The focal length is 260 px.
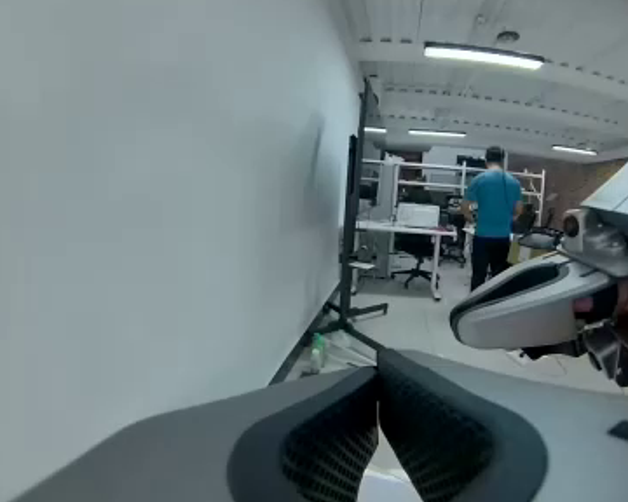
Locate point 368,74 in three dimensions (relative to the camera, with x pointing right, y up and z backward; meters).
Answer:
(0.615, 2.257, -2.868)

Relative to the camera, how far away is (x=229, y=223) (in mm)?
885

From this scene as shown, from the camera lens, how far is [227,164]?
827 millimetres

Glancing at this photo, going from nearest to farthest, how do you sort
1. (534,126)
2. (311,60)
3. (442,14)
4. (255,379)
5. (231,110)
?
(231,110)
(255,379)
(311,60)
(442,14)
(534,126)

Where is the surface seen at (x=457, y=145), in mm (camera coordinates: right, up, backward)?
(2373, 1786, -3756)

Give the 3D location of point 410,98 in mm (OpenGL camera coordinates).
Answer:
(1348, 2256, -3296)

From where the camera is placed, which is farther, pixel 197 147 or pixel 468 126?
pixel 468 126

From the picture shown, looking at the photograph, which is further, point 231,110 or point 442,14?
point 442,14

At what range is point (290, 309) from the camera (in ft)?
4.713

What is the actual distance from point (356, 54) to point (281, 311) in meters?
2.499

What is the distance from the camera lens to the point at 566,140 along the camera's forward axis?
3.041 m

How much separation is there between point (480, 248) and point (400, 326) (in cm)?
86.6

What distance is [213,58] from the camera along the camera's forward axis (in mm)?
649

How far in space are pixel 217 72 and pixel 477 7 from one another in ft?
7.182

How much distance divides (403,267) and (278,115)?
2.474 m

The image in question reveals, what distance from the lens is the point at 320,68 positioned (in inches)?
54.86

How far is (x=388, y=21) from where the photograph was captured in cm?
179.2

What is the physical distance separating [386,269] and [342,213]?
2.717ft

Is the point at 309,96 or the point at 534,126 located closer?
the point at 309,96

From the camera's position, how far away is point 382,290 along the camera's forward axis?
8.164ft

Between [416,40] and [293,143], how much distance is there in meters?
2.005

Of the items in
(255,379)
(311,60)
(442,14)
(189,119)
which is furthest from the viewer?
(442,14)

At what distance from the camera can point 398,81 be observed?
291.4 cm
